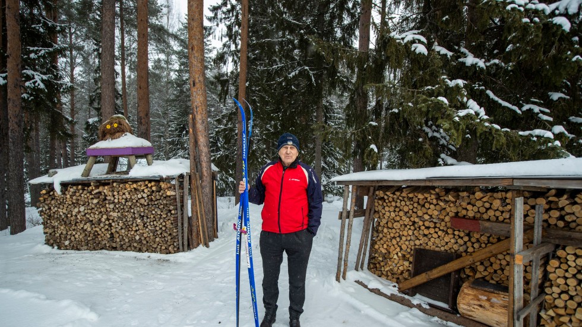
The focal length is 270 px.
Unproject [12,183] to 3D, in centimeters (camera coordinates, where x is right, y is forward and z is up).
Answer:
(-834, 809, -59)

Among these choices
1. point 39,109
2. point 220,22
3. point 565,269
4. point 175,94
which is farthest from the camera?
point 175,94

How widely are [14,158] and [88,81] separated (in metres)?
16.7

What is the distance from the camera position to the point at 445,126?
386 cm

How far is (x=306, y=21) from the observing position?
32.3 ft

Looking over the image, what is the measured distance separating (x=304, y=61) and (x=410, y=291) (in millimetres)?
8492

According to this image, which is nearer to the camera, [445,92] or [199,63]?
[445,92]

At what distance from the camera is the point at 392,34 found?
15.8 ft

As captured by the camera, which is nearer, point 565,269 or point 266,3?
point 565,269

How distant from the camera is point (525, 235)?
283 centimetres

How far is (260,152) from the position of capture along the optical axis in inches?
488

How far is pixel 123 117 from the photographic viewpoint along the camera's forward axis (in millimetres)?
6273

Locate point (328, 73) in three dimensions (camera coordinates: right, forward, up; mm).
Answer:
(1268, 9219, 3083)

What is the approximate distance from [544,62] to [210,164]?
654cm

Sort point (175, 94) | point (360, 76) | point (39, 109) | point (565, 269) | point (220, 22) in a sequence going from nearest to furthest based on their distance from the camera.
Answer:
point (565, 269)
point (360, 76)
point (39, 109)
point (220, 22)
point (175, 94)

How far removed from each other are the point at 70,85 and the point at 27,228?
19.5 feet

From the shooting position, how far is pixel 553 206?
2.75 m

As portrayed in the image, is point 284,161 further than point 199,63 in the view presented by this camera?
No

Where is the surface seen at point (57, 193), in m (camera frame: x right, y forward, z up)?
(-5.45, 6.29, -0.69)

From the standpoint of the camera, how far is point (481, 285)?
123 inches

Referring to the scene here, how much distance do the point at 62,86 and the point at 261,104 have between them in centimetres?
703

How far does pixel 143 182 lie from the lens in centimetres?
596

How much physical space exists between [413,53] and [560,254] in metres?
3.59
